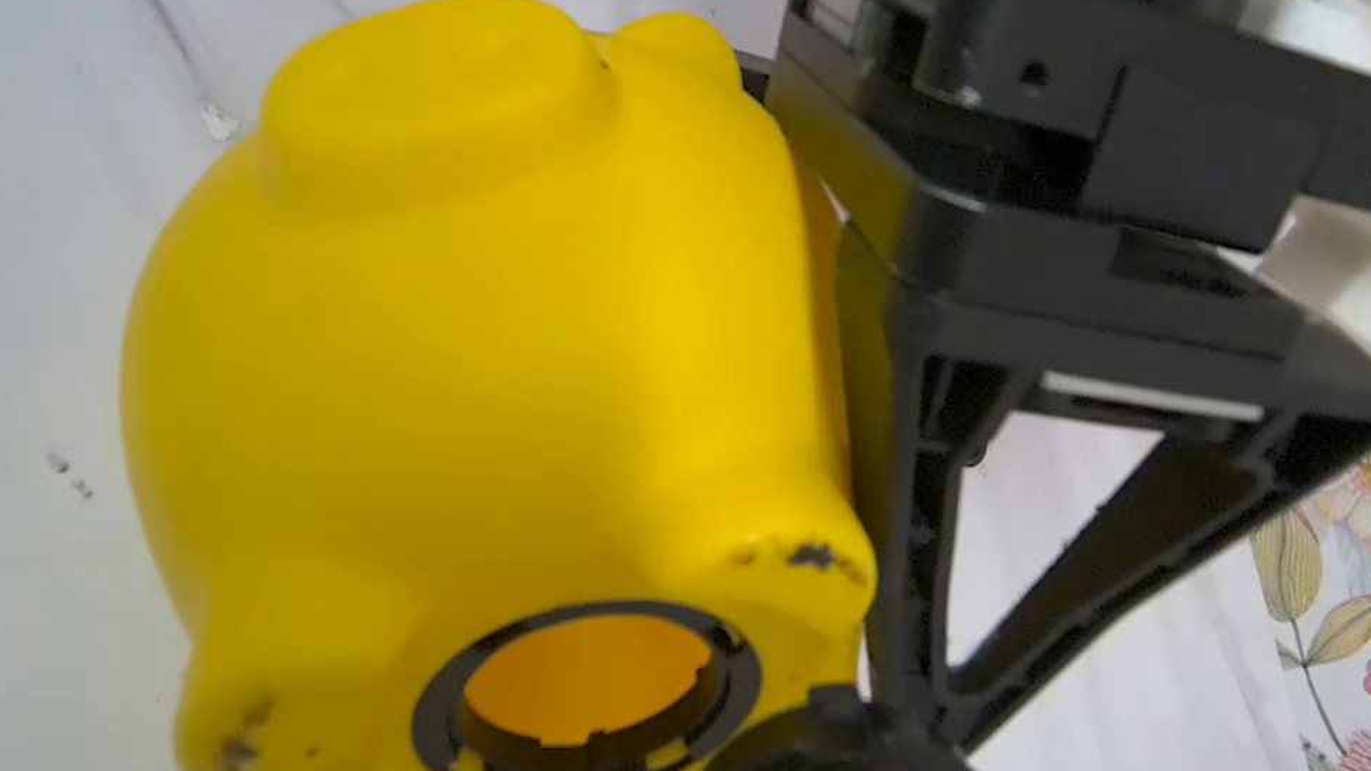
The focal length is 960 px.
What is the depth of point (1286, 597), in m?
0.592
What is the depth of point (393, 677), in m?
0.104
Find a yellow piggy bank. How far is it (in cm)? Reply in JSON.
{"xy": [486, 403], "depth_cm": 9.6}
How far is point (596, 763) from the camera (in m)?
0.126
